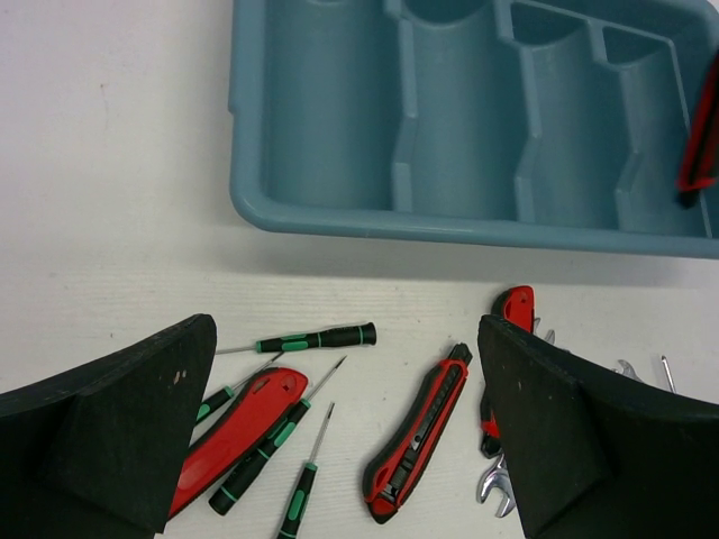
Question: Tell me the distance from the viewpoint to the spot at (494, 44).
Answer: around 44.1 cm

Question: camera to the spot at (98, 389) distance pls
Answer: around 8.4 cm

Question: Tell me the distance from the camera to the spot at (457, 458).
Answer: around 38.3 cm

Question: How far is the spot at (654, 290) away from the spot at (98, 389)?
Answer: around 56.4 cm

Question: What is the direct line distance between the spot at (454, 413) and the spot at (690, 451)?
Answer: around 35.5 cm

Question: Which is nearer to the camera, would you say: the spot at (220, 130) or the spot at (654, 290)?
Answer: the spot at (220, 130)

